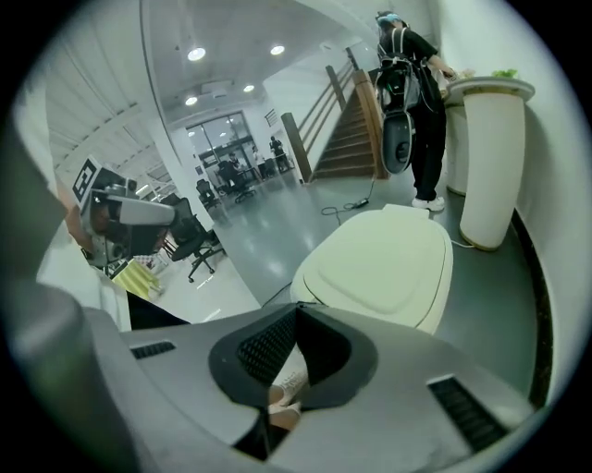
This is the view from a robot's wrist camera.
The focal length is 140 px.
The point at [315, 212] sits 5 feet from the camera.
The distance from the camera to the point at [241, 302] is 4 feet.
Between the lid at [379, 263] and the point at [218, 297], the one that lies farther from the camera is the point at [218, 297].
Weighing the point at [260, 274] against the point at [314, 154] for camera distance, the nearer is the point at [260, 274].
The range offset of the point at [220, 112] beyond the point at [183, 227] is 12 feet.
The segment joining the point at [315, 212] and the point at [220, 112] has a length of 27 feet.
